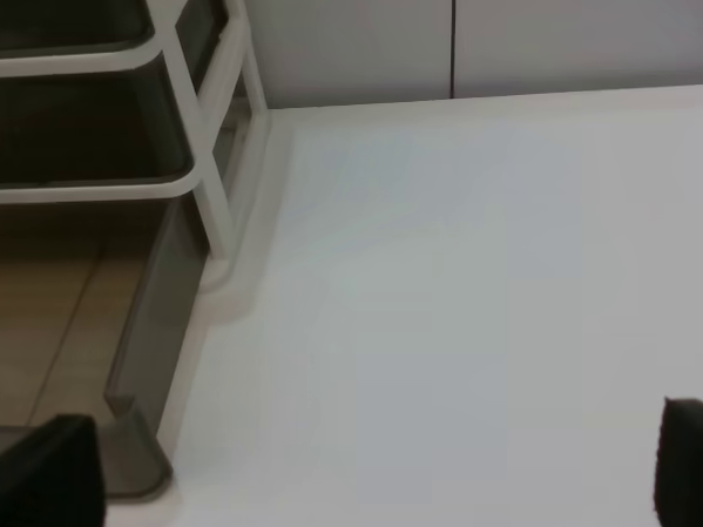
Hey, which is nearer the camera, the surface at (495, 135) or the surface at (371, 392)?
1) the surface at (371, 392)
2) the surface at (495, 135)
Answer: 1
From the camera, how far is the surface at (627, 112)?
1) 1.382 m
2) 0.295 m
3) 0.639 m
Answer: 3
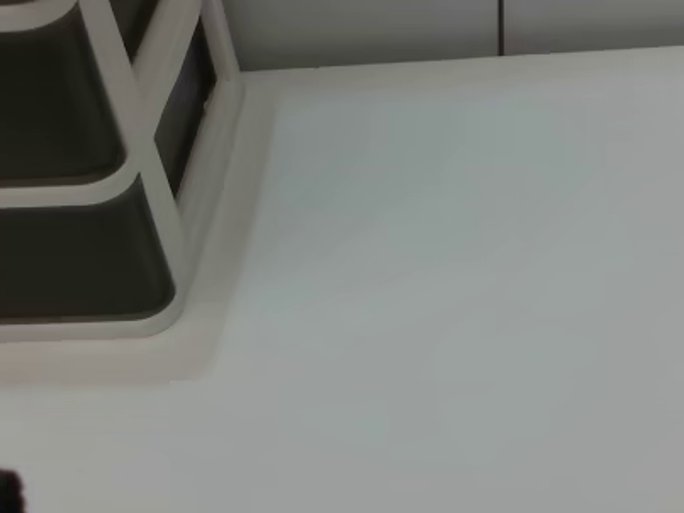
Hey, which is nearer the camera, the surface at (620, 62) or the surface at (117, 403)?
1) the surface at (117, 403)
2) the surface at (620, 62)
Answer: 1
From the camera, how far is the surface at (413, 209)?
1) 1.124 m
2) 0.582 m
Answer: 2
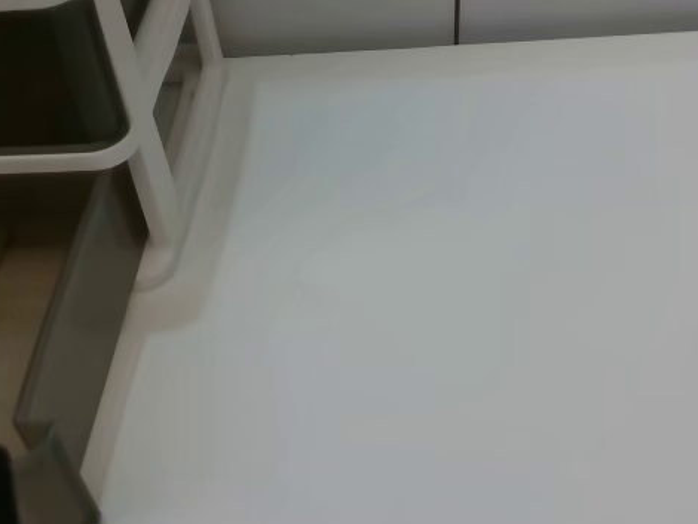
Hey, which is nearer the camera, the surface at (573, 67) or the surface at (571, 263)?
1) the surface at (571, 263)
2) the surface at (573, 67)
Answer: 1
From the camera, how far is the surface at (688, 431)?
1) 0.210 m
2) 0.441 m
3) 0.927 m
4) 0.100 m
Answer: 2
